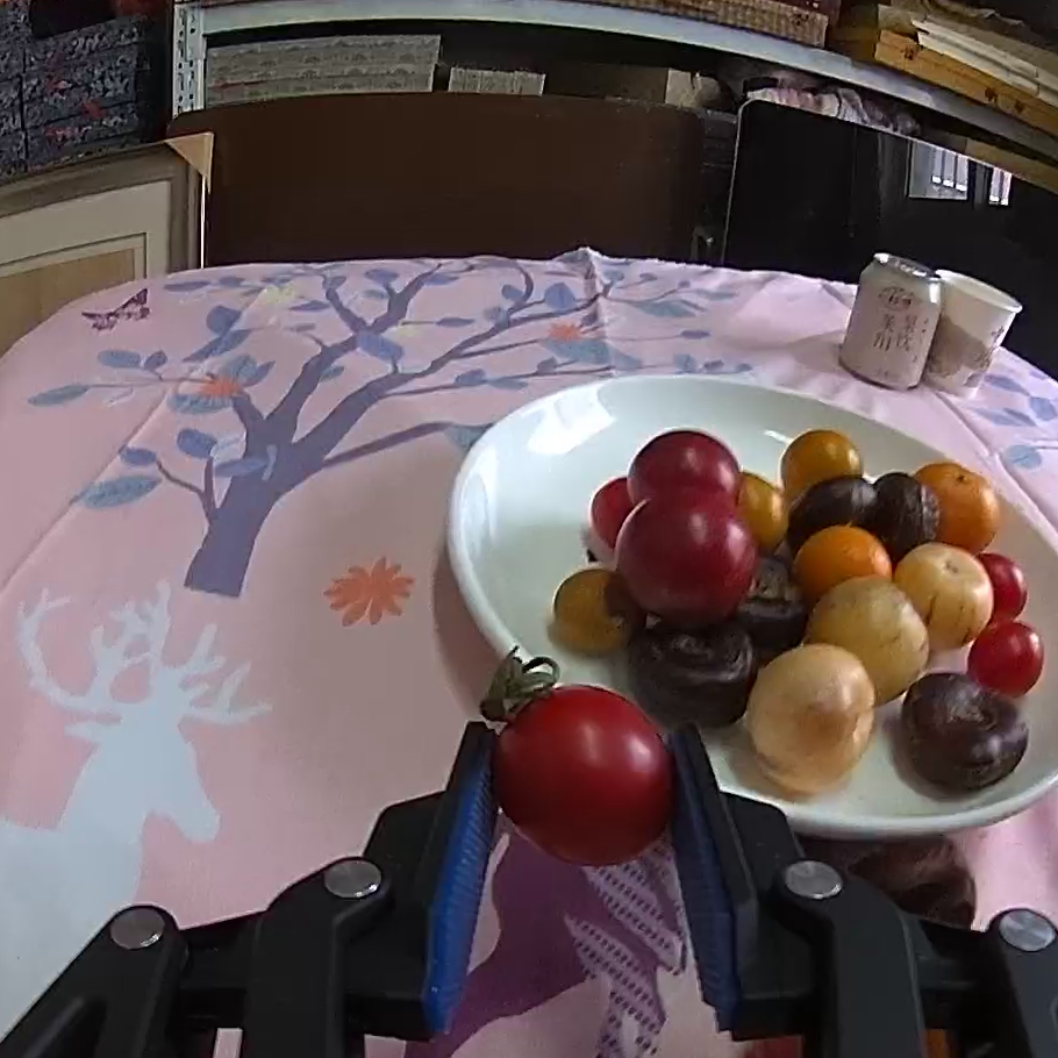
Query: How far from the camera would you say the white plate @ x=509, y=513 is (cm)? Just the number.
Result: 26.7
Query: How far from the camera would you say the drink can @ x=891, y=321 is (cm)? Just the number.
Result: 45.5
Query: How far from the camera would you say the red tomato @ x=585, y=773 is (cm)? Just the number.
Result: 10.5
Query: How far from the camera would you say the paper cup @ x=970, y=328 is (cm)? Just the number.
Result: 45.6
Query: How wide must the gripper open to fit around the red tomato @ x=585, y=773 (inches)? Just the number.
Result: 1.1
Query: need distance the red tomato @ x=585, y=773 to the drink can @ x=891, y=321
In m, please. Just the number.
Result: 0.464
